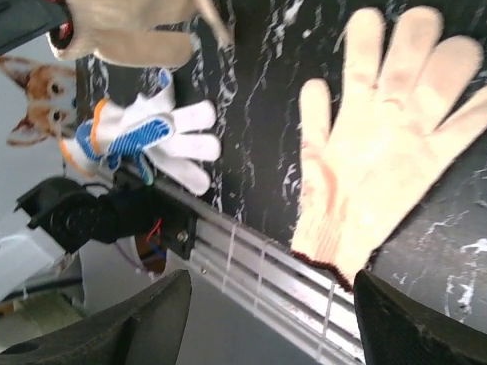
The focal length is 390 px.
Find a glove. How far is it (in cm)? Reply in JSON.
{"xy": [368, 168], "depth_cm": 30.5}
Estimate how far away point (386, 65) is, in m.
0.28
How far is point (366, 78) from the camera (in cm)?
29.7
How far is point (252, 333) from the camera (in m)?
0.45
